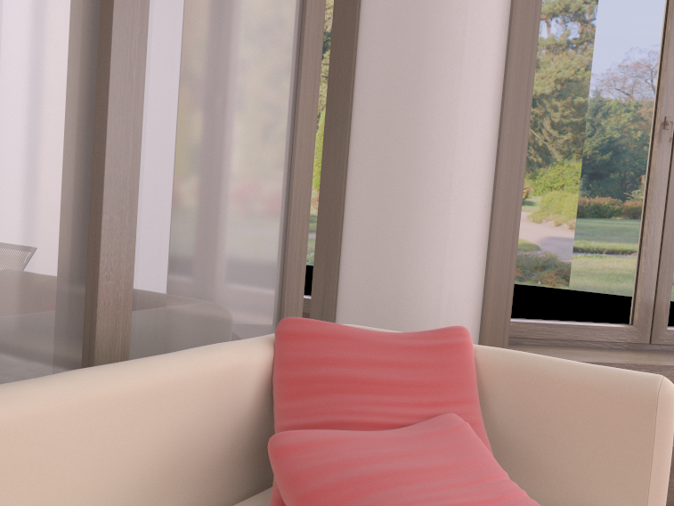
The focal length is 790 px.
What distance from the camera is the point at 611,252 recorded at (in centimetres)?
376

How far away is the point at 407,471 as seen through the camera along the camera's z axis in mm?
1417

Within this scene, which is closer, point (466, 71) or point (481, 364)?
point (481, 364)

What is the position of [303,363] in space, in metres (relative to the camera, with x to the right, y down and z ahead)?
(-0.07, 0.24, 1.72)

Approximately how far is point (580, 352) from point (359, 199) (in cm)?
124

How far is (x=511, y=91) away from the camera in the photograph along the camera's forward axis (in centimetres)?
320

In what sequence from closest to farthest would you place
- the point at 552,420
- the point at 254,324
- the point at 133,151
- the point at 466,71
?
the point at 133,151, the point at 552,420, the point at 254,324, the point at 466,71

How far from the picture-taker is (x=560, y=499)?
1.77 m

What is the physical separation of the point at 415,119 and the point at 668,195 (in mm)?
1377

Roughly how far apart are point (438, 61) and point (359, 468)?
7.21 feet

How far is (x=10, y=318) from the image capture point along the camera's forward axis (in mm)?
1505

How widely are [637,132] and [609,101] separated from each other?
0.21 m

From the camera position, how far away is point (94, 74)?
1.63 metres

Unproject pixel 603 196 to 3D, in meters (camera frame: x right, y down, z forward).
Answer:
(1.26, -0.27, 3.73)

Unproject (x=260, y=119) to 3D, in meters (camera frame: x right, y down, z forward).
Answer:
(-0.20, -0.35, 2.06)

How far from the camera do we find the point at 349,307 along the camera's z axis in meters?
3.46

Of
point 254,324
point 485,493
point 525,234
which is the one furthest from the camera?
point 525,234

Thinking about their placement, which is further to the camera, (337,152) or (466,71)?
(337,152)

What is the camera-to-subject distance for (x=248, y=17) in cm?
198

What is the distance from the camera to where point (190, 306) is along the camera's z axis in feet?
6.20

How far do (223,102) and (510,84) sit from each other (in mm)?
1630

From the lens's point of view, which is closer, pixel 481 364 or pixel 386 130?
pixel 481 364

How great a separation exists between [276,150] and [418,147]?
126 centimetres
